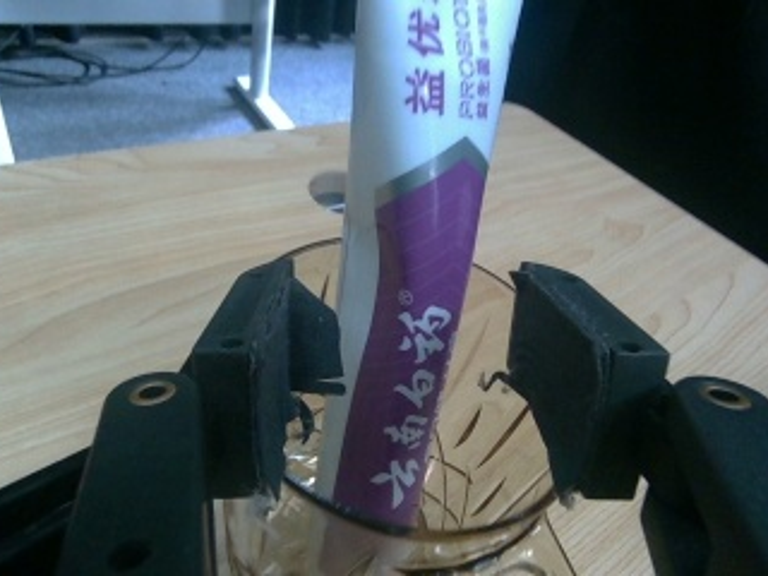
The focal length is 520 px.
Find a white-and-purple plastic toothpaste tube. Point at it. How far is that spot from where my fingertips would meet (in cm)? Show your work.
Where the fingertips would meet: pixel (404, 297), depth ≈ 11.2 cm
White-and-purple plastic toothpaste tube: pixel (433, 42), depth ≈ 7.8 cm
Ahead = object depth - fingertip depth = 7.8 - 11.2 = -3.4 cm
Right of the fingertips ≈ 0.1 cm
Down from the fingertips ≈ -3.9 cm
Straight-line distance = √(ahead² + right² + down²) = √((-3.4)² + 0.1² + (-3.9)²) = 5.2 cm
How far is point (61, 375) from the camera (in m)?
0.20
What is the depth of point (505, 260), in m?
0.31
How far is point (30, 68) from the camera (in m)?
1.60
